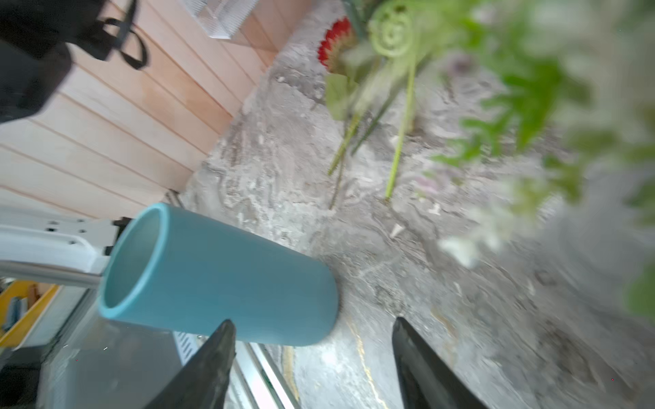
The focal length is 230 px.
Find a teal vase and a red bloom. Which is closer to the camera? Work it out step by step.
Teal vase: pixel (219, 273), depth ~ 15.7 cm
Red bloom: pixel (333, 46), depth ~ 40.0 cm
Compare the depths: 15.7 < 40.0
Closer to the camera: teal vase
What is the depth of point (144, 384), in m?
0.40
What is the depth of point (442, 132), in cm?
29.9
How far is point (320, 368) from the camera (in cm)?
26.3
